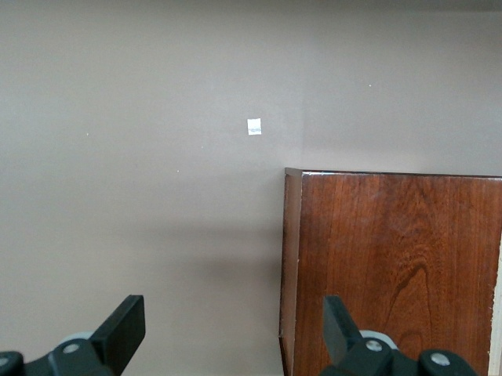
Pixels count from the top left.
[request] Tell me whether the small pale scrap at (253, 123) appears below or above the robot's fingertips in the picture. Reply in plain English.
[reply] In the picture, the small pale scrap at (253, 123) is above the robot's fingertips.
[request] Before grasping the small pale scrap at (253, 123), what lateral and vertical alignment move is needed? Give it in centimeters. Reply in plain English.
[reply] Move the gripper 1.0 cm right and 15.3 cm up.
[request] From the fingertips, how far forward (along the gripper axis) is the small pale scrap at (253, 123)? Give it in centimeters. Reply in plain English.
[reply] About 41.8 cm along the axis.
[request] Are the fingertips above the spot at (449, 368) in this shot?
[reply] Yes.
